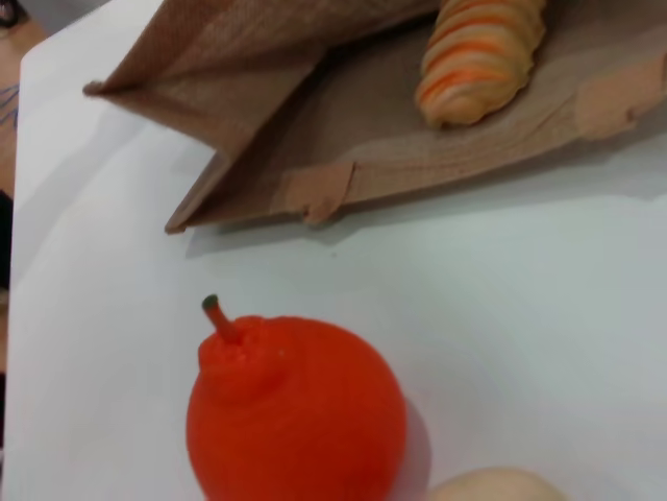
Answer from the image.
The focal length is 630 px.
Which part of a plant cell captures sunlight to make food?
The chloroplast
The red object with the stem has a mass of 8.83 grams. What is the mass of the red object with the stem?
8.83 grams
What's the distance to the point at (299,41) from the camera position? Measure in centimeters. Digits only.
41.3
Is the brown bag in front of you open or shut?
The brown bag is open.
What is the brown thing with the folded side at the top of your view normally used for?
Carrying things
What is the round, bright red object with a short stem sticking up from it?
It looks like a fake fruit.
